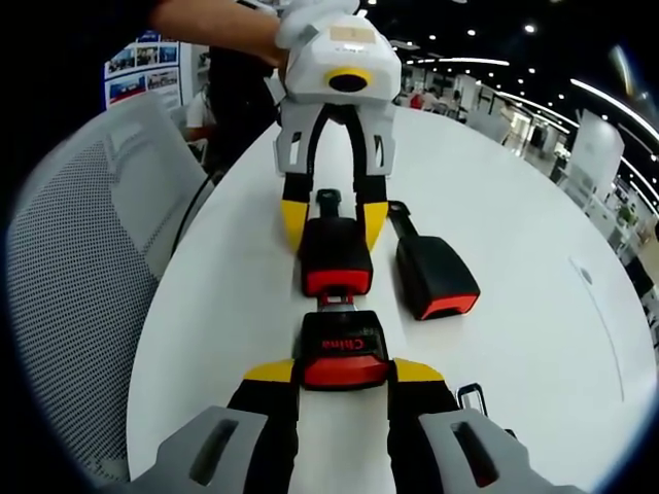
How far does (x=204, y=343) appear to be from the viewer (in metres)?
0.133

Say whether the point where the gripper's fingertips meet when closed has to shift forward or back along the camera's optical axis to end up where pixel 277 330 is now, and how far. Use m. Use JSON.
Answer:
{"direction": "forward", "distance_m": 0.022}

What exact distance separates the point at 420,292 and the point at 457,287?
0.029 meters

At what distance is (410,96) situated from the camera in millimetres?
3844

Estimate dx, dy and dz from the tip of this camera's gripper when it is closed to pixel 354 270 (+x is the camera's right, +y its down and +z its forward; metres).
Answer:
(0.008, -0.052, 0.026)

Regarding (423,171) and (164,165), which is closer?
(164,165)

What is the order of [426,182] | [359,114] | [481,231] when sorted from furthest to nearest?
1. [426,182]
2. [481,231]
3. [359,114]

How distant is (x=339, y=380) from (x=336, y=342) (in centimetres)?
2.1

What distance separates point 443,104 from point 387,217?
4957mm

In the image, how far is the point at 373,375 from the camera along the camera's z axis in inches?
4.02

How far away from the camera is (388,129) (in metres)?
0.159

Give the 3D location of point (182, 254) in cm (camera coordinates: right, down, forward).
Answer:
(-16.7, -0.1, 19.3)

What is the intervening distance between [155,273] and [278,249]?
237 mm

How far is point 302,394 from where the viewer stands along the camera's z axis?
0.117 metres

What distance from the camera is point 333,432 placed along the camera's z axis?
0.330ft

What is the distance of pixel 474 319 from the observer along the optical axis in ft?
0.520

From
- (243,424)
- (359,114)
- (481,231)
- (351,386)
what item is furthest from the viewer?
(481,231)

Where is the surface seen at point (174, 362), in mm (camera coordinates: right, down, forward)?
(-123, 81, 116)

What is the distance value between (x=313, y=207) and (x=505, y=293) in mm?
239

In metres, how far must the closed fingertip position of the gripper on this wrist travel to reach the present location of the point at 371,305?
0.053

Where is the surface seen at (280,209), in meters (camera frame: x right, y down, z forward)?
(-0.069, -0.056, 0.253)

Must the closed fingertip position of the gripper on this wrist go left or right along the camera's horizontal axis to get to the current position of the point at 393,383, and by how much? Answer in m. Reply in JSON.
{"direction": "right", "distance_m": 0.022}

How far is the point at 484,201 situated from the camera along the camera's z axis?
1.031ft

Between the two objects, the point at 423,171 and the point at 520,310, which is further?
the point at 423,171

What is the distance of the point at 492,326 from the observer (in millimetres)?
153

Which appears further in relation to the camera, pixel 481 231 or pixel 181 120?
pixel 181 120

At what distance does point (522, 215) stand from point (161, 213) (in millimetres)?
614
